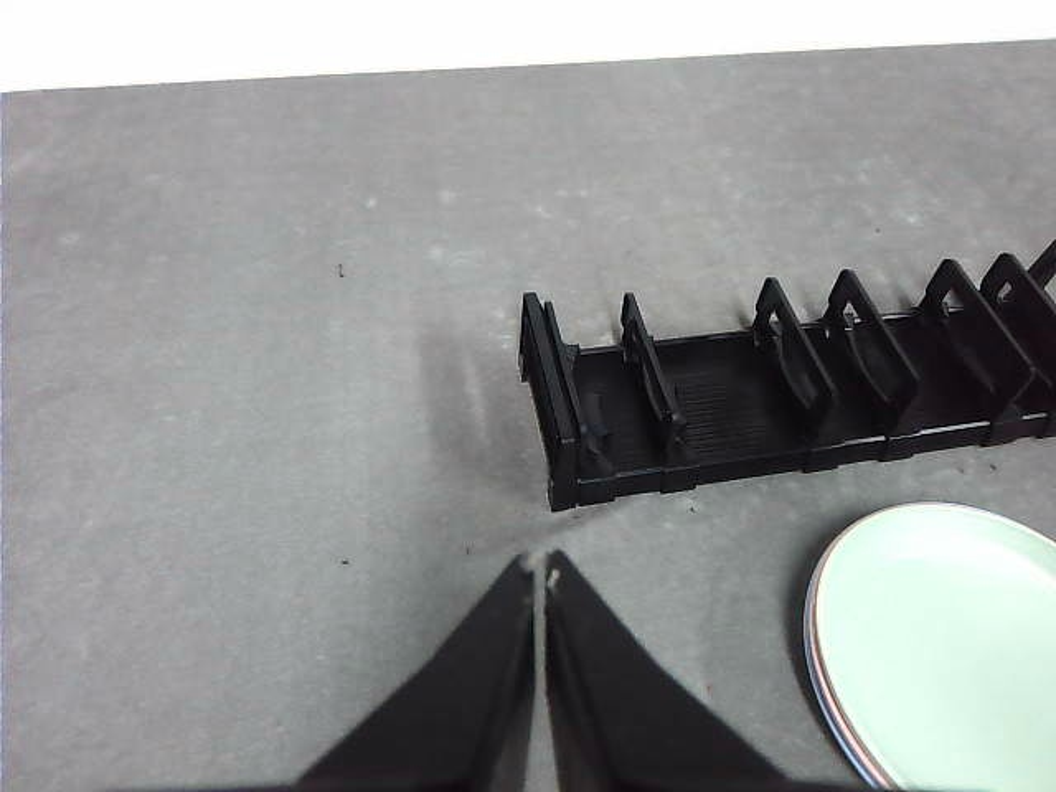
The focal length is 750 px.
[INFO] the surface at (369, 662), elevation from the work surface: 0.000 meters
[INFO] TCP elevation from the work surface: 0.305 meters
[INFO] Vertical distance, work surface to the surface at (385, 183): 0.000 meters
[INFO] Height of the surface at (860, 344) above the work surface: 0.025 meters
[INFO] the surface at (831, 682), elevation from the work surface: 0.019 meters
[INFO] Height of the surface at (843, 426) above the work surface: 0.022 meters
